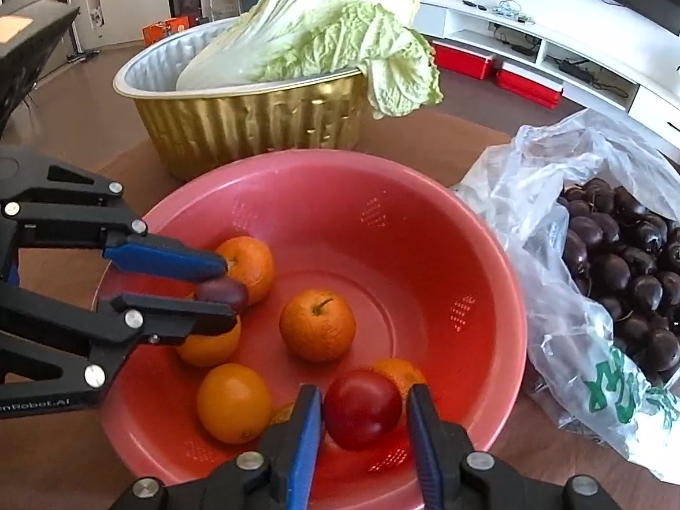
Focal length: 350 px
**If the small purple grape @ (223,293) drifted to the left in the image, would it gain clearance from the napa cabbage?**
Yes

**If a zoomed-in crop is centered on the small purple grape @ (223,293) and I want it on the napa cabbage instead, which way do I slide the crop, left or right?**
Right

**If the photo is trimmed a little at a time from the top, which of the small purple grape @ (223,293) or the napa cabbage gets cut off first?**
The napa cabbage

